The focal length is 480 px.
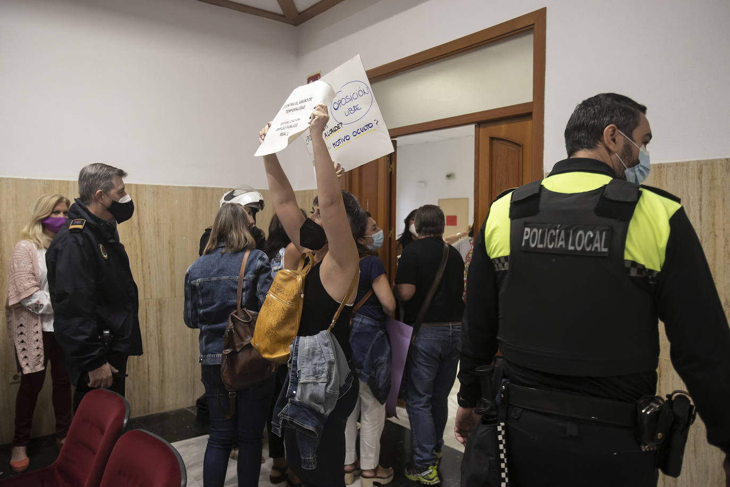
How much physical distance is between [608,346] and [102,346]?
2262mm

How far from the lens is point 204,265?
95.3 inches

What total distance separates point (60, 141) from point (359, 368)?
2949 millimetres

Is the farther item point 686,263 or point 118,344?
point 118,344

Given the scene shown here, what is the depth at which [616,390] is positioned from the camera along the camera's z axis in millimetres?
1267

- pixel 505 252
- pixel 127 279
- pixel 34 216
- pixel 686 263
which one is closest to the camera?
pixel 686 263

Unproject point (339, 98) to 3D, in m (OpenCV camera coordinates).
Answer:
(-0.12, -0.65, 2.17)

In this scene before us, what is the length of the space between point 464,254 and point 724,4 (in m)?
2.78

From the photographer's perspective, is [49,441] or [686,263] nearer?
[686,263]

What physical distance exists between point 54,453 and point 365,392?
2278 millimetres

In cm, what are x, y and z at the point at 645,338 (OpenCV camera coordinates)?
(73, 25, 125)

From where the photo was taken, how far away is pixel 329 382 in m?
1.68

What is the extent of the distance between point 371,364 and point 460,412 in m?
1.21

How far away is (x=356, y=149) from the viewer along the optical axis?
2.12 meters

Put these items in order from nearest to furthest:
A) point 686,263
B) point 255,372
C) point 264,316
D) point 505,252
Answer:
point 686,263 < point 505,252 < point 264,316 < point 255,372

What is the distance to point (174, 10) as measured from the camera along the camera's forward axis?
4273 mm

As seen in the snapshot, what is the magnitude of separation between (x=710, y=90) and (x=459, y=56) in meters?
1.68

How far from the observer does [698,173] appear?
2.32 m

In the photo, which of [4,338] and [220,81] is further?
[220,81]

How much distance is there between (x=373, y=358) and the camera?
285 cm

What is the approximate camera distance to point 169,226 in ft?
14.0

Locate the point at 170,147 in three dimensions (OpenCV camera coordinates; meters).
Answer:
(-1.74, -0.86, 4.29)

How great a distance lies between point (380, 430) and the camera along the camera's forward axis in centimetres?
295
